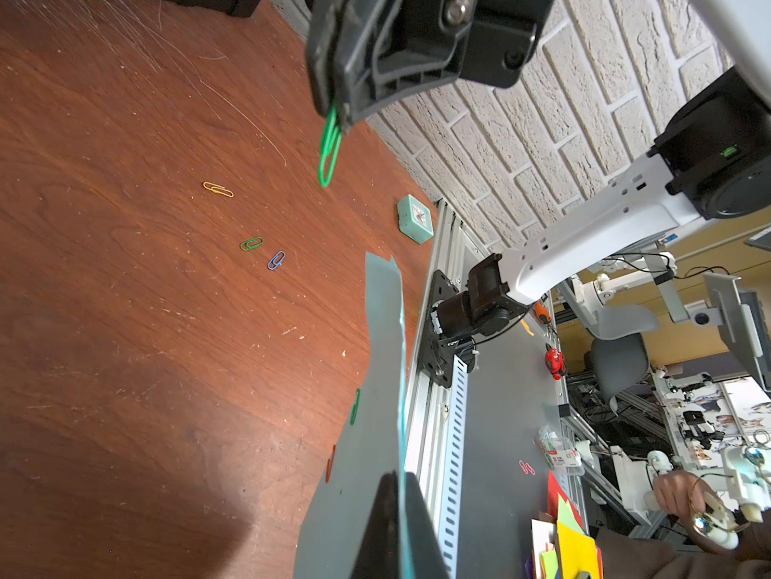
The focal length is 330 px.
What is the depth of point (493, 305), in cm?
43.3
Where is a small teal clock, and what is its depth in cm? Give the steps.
Position in the image: (415, 218)
Edges: (396, 205), (433, 235)
Span in pixels = √((433 − 396)² + (235 − 205)²) = 48 px
Actual span ≈ 7.8 cm
Distance = focal length × actual span / span in pixels = 330 × 7.8 / 48 = 53.6 cm
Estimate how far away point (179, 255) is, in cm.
27.8
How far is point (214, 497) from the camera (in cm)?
23.9
